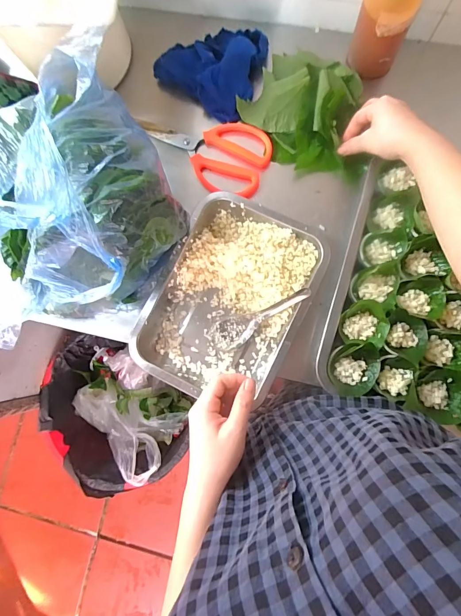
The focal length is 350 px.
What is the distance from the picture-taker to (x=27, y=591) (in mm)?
1199

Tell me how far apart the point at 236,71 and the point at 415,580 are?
1.847 feet

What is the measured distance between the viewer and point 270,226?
1.542 ft

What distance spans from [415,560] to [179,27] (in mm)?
702

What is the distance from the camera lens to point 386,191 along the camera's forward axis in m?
0.439

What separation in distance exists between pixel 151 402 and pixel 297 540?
0.813 metres

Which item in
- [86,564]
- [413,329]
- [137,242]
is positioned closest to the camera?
[137,242]

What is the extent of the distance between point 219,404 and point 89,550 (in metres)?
1.324

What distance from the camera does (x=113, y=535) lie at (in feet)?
3.997

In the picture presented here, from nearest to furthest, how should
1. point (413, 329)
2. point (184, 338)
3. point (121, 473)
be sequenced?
point (413, 329) < point (184, 338) < point (121, 473)

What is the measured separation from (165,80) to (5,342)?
1.430ft

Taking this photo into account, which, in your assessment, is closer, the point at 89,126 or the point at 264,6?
the point at 89,126

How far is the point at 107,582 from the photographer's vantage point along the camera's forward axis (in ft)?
4.011

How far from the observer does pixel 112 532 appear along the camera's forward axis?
1222 mm

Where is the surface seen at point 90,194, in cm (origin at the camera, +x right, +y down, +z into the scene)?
(-14.8, -12.0, 36.7)

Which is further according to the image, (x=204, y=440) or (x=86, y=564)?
(x=86, y=564)

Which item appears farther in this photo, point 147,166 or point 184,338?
point 184,338

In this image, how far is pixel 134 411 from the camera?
940 millimetres

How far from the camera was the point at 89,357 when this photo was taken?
3.286ft

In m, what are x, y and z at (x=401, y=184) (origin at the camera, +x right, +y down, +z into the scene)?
(0.219, -0.159, 0.445)

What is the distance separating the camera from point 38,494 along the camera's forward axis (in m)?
1.308

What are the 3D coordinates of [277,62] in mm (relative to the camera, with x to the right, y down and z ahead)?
(69, -360, 509)

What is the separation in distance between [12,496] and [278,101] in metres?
1.539
